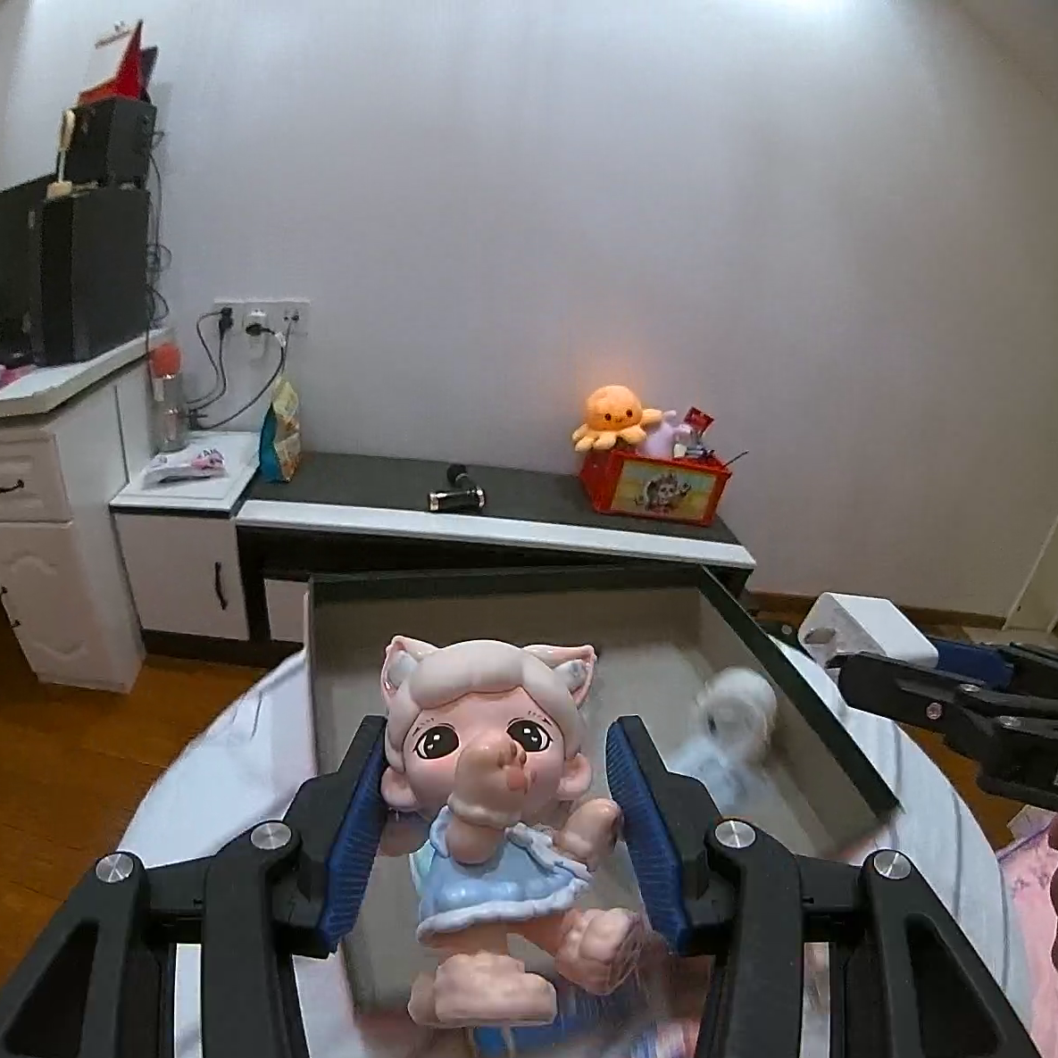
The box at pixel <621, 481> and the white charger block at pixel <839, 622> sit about 112.3 centimeters from each other.
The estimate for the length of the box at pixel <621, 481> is 36.6 centimeters.
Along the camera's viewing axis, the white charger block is 17.0 centimeters out.
